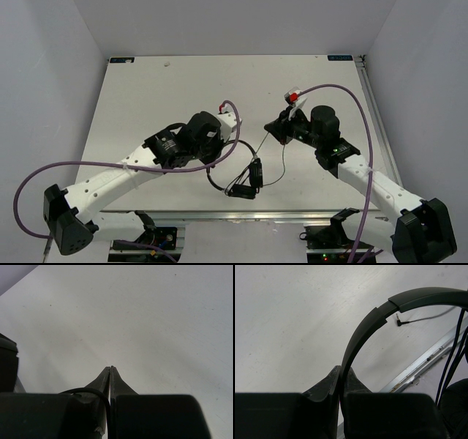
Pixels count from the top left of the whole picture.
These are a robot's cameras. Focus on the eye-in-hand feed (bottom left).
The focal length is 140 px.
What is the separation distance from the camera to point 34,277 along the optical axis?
57.5 centimetres

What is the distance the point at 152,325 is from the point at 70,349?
23.1cm

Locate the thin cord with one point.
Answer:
[107, 404]

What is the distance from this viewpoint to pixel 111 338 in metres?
0.379

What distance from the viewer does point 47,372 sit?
0.386 meters

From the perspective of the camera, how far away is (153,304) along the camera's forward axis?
0.389 m

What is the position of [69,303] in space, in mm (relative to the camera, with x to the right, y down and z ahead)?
(-157, -168, 469)

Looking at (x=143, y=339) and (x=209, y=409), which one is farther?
(x=143, y=339)

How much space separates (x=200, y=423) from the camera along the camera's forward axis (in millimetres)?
31

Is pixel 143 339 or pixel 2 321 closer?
pixel 143 339

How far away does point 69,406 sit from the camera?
0.108 feet

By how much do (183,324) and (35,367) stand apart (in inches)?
16.32

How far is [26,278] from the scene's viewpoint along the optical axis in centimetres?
58.7

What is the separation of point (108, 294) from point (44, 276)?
0.310 metres

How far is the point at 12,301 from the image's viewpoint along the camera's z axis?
1.799ft

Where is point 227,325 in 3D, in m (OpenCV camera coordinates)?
(0.251, -0.065, 0.320)

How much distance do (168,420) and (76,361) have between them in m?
0.367
